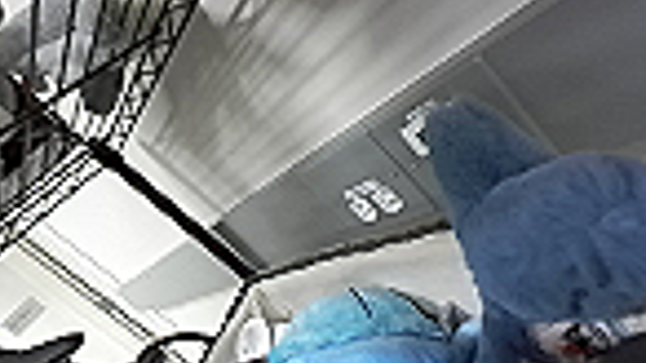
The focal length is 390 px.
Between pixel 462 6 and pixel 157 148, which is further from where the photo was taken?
pixel 157 148

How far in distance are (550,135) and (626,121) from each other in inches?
2.03

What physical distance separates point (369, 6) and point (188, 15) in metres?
0.195

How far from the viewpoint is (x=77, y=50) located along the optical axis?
37.5cm

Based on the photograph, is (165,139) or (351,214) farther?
(165,139)

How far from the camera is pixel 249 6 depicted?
0.424 meters

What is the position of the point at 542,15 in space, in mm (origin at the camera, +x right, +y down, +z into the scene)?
(156, -118, 273)

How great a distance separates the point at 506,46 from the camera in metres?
0.295

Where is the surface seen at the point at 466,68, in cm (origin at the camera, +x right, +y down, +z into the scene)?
(11.8, -9.3, 31.7)

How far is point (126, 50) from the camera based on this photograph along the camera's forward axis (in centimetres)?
41.3

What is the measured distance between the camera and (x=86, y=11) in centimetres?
35.4

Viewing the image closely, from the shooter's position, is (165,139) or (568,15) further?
(165,139)

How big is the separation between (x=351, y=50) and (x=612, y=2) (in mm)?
214

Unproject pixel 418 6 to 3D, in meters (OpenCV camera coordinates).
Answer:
(0.082, -0.151, 0.335)

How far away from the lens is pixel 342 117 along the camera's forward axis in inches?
17.61

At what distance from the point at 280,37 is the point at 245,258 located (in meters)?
0.473

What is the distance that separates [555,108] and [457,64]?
86mm

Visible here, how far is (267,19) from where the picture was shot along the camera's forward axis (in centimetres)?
42.3

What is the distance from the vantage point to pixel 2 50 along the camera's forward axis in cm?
37.1

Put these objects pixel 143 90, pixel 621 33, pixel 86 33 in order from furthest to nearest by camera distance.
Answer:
pixel 143 90 > pixel 86 33 > pixel 621 33

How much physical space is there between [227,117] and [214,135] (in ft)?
0.192

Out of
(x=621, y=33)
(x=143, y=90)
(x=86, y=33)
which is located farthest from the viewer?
(x=143, y=90)

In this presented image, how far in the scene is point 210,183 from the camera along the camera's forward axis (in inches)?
27.94
